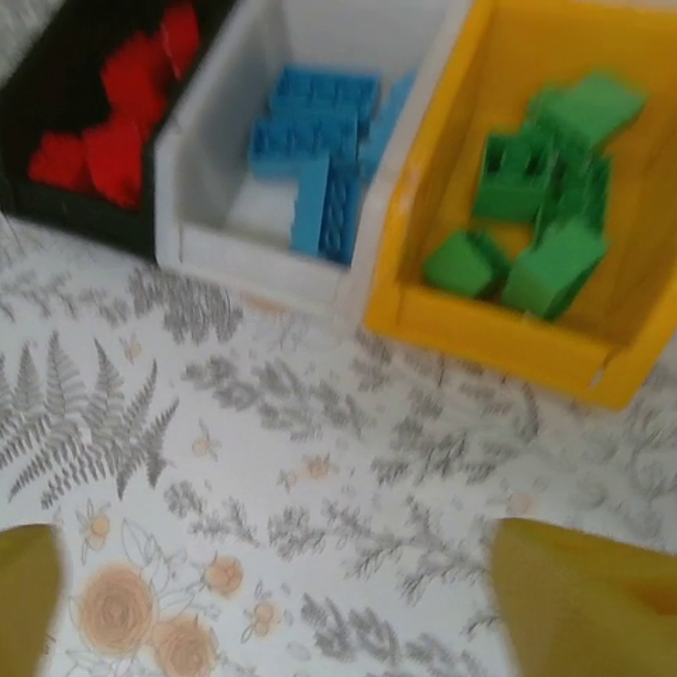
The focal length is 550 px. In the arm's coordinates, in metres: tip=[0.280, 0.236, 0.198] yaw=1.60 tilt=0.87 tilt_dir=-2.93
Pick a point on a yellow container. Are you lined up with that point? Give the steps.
Yellow container: at (521, 45)
Spot straight below the gripper: (355, 565)
Offset right in the picture ~ 0.108 m
Offset up in the picture ~ 0.242 m
Picture right, in the arm's axes = (cos(yaw), sin(yaw)) = (cos(1.60), sin(1.60)) = (-0.029, 1.000)
Picture up, in the arm's axes = (-sin(yaw), cos(yaw)) = (-1.000, -0.029)
Move = offset right * picture right + offset up * picture up = 0.108 * (-0.029, 1.000) + 0.242 * (-1.000, -0.029) = (-0.245, 0.101) m
Goal = tip + move = (0.280, 0.236) + (-0.245, 0.101) = (0.035, 0.337) m
Distance to move = sqrt((-0.245)**2 + 0.101**2) = 0.265 m
Lined up (within 0.02 m)? 0.265 >= 0.02, so no
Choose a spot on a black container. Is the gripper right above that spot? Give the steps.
Black container: at (54, 92)
Spot straight below the gripper: (355, 565)
Offset right in the picture ~ -0.163 m
Offset up in the picture ~ 0.278 m
Picture right, in the arm's axes = (cos(yaw), sin(yaw)) = (cos(1.60), sin(1.60)) = (-0.029, 1.000)
Picture up, in the arm's axes = (-sin(yaw), cos(yaw)) = (-1.000, -0.029)
Move = offset right * picture right + offset up * picture up = -0.163 * (-0.029, 1.000) + 0.278 * (-1.000, -0.029) = (-0.273, -0.171) m
Goal = tip + move = (0.280, 0.236) + (-0.273, -0.171) = (0.007, 0.065) m
Distance to move = sqrt((-0.273)**2 + (-0.171)**2) = 0.322 m
Lined up (within 0.02 m)? 0.322 >= 0.02, so no
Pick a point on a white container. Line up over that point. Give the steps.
White container: at (223, 222)
Spot straight below the gripper: (355, 565)
Offset right in the picture ~ -0.065 m
Offset up in the picture ~ 0.198 m
Picture right, in the arm's axes = (cos(yaw), sin(yaw)) = (cos(1.60), sin(1.60)) = (-0.029, 1.000)
Picture up, in the arm's axes = (-sin(yaw), cos(yaw)) = (-1.000, -0.029)
Move = offset right * picture right + offset up * picture up = -0.065 * (-0.029, 1.000) + 0.198 * (-1.000, -0.029) = (-0.196, -0.071) m
Goal = tip + move = (0.280, 0.236) + (-0.196, -0.071) = (0.084, 0.165) m
Distance to move = sqrt((-0.196)**2 + (-0.071)**2) = 0.208 m
Lined up already (within 0.02 m)? 0.208 >= 0.02, so no
